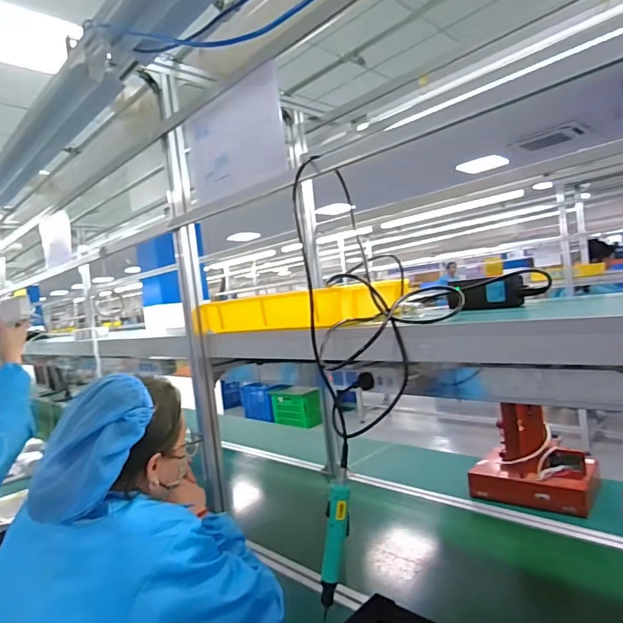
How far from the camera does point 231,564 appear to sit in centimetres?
74.4

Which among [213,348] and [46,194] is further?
[46,194]

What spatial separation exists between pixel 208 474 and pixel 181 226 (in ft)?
2.038

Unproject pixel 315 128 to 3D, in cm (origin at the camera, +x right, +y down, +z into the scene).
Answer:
(1.1, -60.5, 149.8)

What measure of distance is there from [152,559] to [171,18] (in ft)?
2.867

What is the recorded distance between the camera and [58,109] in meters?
1.067

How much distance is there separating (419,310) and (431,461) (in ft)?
2.380

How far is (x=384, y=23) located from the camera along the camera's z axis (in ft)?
3.982

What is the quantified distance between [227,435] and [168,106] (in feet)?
6.197

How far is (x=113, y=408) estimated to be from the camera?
2.231 ft

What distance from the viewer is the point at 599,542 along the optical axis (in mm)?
1008

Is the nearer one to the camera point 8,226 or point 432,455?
point 432,455

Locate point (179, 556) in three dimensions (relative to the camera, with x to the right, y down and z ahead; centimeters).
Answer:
(-19.2, 35.4, 66.6)

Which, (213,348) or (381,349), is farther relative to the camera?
(213,348)

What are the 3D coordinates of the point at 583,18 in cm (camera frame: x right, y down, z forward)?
(61.0, -65.9, 101.8)

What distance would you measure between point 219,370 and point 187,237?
34.2 cm

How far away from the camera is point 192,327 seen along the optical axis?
1.132 m

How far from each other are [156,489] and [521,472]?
891mm

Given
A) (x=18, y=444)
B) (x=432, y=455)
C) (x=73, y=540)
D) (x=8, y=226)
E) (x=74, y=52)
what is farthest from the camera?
(x=8, y=226)

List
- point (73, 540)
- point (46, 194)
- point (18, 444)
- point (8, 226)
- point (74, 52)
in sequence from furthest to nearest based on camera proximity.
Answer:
point (8, 226) → point (46, 194) → point (18, 444) → point (74, 52) → point (73, 540)

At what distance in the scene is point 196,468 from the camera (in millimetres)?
1155

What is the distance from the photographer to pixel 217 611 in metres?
0.675

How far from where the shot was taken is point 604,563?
3.324 feet
